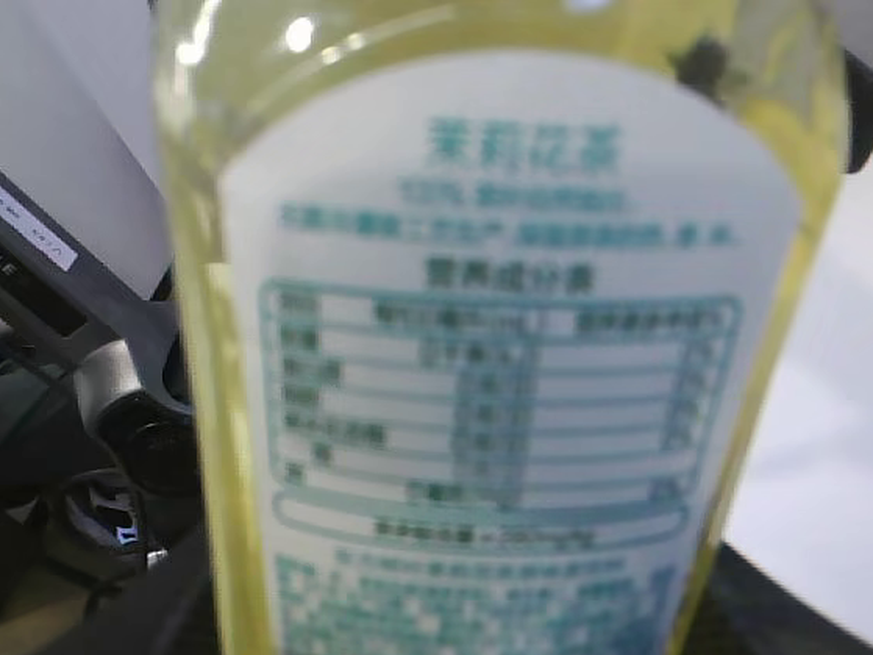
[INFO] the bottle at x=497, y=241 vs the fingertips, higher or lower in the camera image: higher
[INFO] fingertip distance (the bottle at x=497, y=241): 76 millimeters
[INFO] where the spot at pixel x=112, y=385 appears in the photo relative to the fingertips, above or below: above
